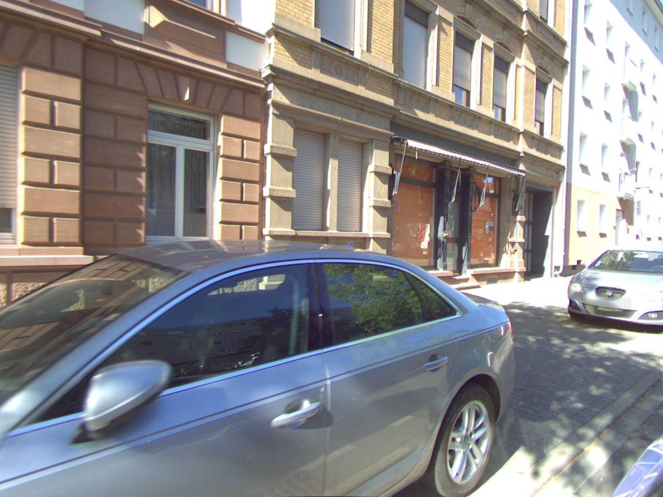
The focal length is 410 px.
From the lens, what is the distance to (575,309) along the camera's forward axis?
7702mm

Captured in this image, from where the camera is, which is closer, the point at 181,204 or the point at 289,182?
the point at 181,204

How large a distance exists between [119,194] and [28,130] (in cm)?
134

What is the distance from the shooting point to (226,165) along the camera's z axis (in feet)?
23.9

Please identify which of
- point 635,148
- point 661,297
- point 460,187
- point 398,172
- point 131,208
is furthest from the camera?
point 635,148

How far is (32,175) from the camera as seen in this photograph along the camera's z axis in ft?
17.7

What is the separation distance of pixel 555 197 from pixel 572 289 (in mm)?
10150

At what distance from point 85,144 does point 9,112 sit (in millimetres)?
901

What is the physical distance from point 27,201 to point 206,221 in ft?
9.18

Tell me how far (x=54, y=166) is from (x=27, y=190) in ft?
1.46

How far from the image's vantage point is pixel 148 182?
7208mm

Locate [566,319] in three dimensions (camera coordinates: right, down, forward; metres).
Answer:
(4.41, 1.28, 7.75)

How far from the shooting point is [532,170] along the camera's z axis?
47.6 ft

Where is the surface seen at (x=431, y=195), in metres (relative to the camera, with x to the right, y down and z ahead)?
(2.93, -1.48, 11.99)

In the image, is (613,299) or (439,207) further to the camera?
(439,207)

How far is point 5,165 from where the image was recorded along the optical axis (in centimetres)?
536

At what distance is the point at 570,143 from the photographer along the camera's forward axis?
651 inches

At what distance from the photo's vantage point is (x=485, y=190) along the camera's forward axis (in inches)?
492

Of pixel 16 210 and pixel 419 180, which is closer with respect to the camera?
pixel 16 210

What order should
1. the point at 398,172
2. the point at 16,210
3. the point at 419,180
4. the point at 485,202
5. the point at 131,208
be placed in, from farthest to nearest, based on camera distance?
1. the point at 485,202
2. the point at 419,180
3. the point at 398,172
4. the point at 131,208
5. the point at 16,210

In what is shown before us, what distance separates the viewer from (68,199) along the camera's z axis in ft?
18.6

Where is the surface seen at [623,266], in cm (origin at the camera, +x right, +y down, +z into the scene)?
(554, 33, 783)

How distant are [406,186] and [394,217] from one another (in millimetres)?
942
